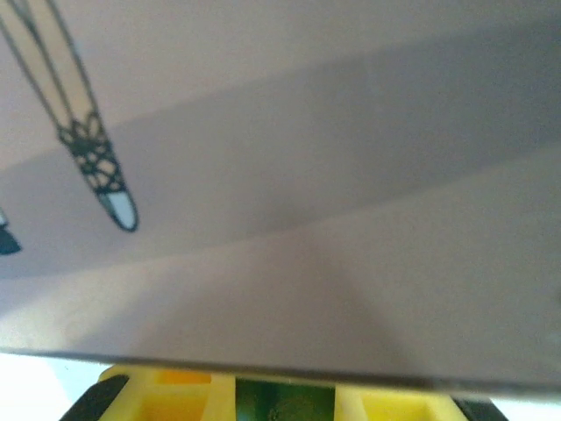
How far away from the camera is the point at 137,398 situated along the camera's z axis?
56 mm

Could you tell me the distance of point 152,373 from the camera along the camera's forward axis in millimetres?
63

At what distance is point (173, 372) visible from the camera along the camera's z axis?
0.06 m

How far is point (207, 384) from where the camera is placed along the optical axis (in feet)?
0.20

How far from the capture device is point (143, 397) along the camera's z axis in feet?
0.18

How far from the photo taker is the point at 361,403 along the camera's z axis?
58 millimetres

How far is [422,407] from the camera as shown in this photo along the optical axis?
5.4 centimetres

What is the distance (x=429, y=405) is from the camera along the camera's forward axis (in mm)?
54
